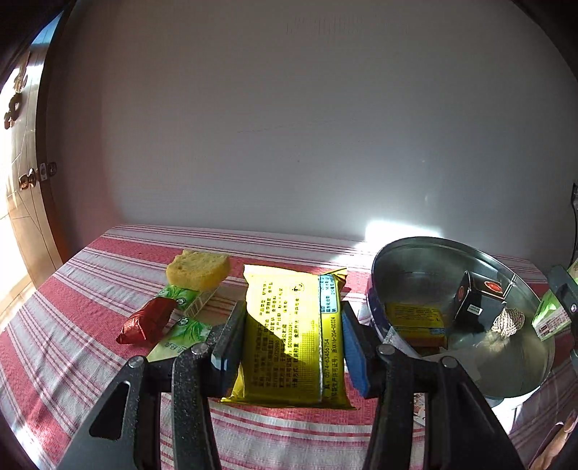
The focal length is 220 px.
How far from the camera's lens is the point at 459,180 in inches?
12.67

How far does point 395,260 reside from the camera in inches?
10.88

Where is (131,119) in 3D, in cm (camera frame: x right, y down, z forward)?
(-35.6, -29.0, 33.8)

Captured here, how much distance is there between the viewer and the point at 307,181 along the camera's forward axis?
1.228 ft

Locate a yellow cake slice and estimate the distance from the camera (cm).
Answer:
(199,269), 21.7 cm

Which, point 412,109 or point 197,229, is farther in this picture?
point 197,229

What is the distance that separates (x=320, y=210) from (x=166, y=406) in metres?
0.370

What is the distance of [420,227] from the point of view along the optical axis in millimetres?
383

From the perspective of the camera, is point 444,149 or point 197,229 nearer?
point 444,149

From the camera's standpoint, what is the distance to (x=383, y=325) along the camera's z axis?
15.0 cm

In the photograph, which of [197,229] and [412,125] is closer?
[412,125]

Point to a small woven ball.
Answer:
[508, 322]

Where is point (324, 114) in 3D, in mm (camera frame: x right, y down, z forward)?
(56, -219, 313)

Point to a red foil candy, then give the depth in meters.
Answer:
[145, 322], 0.161 meters

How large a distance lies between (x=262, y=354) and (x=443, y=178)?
41.9 cm

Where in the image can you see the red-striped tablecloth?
(72,361)

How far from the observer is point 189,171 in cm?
39.0

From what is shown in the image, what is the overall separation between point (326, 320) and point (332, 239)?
315 mm

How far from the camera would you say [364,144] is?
1.076 ft

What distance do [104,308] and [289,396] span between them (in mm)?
281

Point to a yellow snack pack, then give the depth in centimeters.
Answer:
(293, 336), 9.6 centimeters

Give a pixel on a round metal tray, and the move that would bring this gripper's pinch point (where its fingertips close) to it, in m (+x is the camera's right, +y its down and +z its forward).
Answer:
[421,274], offset (0.200, 0.004, 0.165)

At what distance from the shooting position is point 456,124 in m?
0.271
